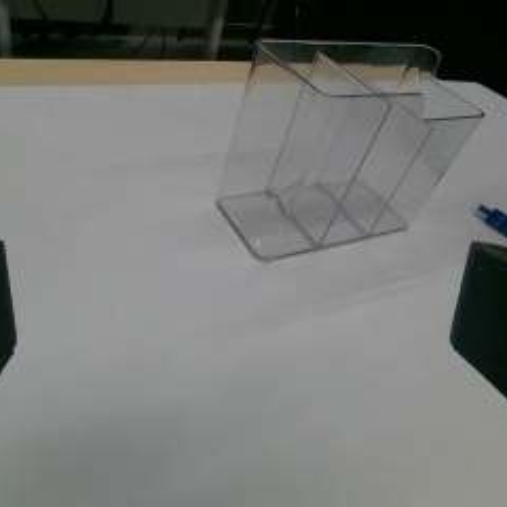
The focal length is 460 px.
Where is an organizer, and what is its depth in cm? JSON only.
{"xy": [353, 129], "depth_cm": 21.2}
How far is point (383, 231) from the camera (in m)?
0.301
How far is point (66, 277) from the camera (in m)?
0.230
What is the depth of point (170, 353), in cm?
20.9
